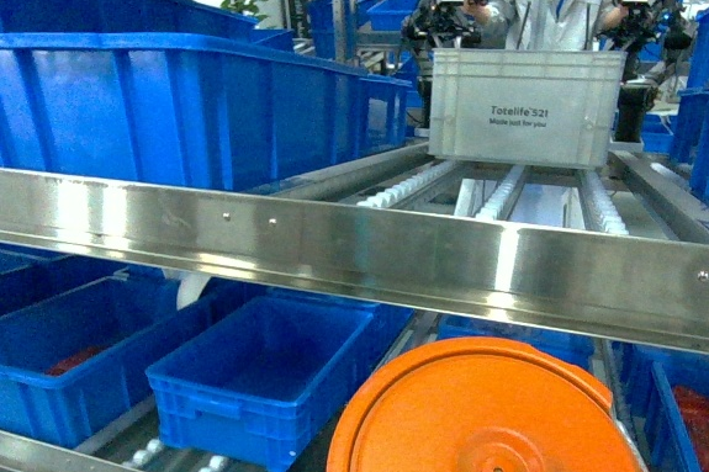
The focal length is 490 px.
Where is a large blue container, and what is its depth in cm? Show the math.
Location: (179, 109)
Opposite edges: (194, 187), (205, 37)
Apparent size = √((205 - 194)² + (187 - 37)²) = 150 px
Physical size ≈ 15.8 cm
Distance from the camera = focal length · physical size / apparent size = 490 · 15.8 / 150 = 51.6 cm
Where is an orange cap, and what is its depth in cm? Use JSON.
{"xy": [483, 468], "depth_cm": 6.6}
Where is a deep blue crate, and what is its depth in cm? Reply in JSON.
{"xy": [269, 409], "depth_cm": 86.2}
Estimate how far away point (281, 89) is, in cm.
64.7
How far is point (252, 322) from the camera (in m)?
1.272
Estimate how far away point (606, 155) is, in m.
1.037
